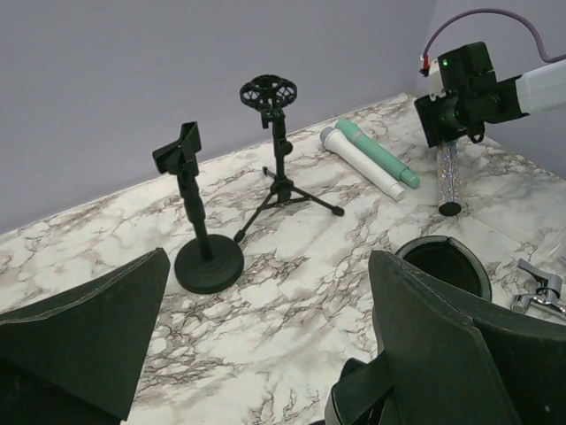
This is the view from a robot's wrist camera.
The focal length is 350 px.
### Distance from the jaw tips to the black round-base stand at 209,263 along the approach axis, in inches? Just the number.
8.2

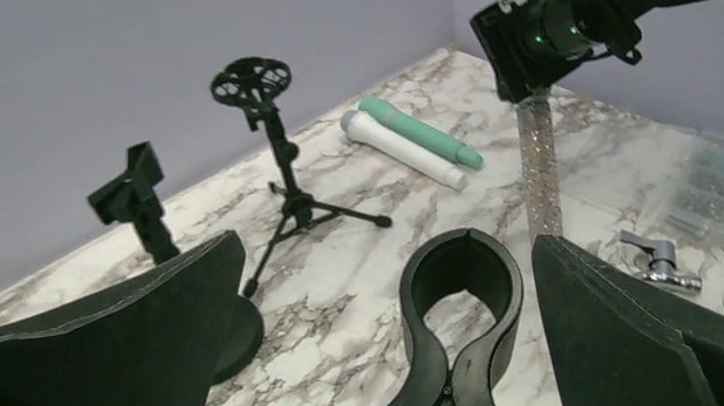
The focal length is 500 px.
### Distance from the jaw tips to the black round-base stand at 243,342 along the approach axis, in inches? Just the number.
5.0

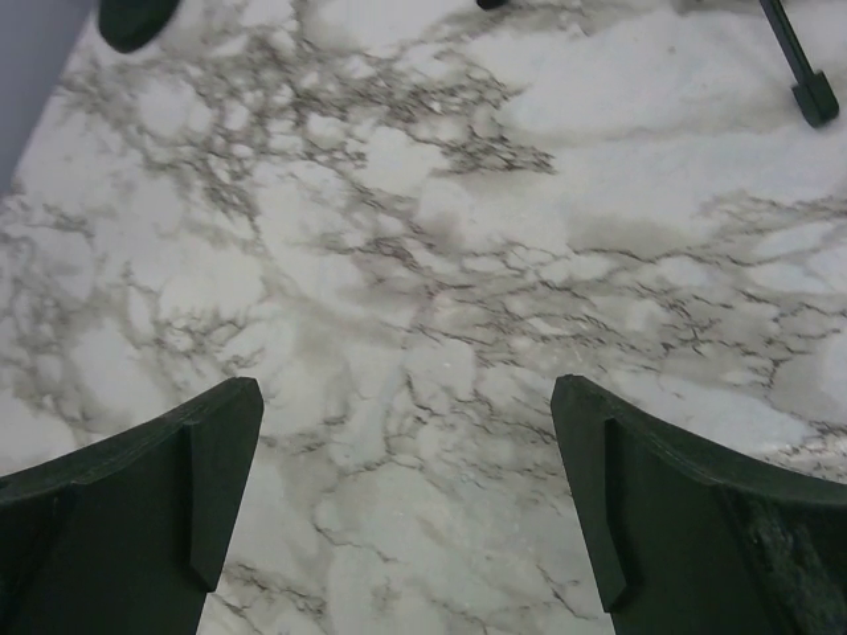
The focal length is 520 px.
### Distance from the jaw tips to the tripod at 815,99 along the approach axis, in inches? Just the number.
5.0

